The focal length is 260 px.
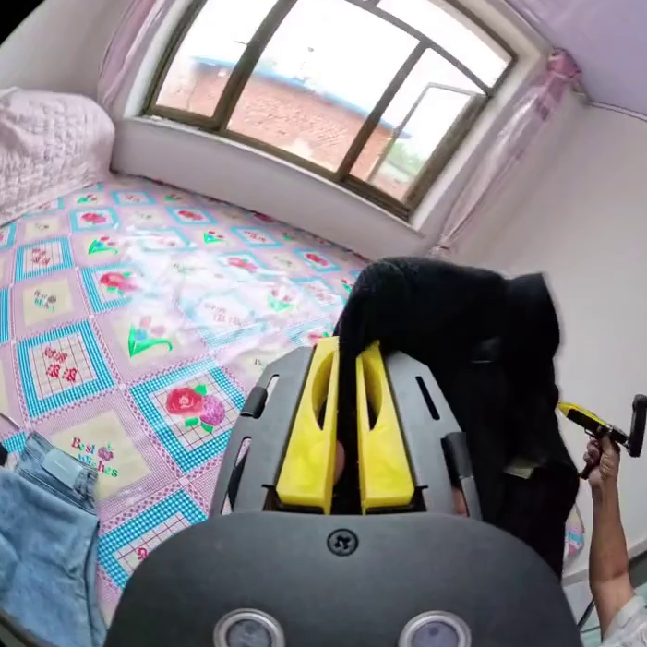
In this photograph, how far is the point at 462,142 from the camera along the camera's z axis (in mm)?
1457

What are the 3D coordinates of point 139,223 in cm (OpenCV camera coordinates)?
(-83.9, -45.8, 97.9)

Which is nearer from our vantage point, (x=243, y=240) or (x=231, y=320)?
(x=231, y=320)

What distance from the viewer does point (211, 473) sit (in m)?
0.43

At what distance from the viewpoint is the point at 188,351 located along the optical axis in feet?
2.07

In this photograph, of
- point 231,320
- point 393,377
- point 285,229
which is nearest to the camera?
point 393,377

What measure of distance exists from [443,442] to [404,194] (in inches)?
81.81

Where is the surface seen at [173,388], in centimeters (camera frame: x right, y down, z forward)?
(-35.0, 14.1, 53.5)

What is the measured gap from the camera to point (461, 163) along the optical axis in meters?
1.44

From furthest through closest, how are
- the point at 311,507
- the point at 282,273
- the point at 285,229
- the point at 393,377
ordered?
the point at 285,229, the point at 282,273, the point at 393,377, the point at 311,507

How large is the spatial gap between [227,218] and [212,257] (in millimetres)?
503

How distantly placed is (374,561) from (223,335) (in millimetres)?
754

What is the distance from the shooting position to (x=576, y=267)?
1.05m

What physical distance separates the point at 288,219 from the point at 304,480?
177.4 centimetres

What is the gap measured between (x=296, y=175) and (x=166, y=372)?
4.600 ft

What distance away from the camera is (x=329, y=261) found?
4.917 ft

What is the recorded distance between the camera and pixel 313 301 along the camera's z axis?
1.08 meters

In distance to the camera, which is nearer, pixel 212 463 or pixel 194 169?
pixel 212 463

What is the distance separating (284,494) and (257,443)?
18 mm

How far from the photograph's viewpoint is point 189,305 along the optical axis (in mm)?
761

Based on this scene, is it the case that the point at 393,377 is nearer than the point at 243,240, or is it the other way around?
the point at 393,377

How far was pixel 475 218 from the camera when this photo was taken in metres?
1.54

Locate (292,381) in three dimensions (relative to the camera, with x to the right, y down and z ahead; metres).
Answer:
(-0.012, 0.021, 0.094)
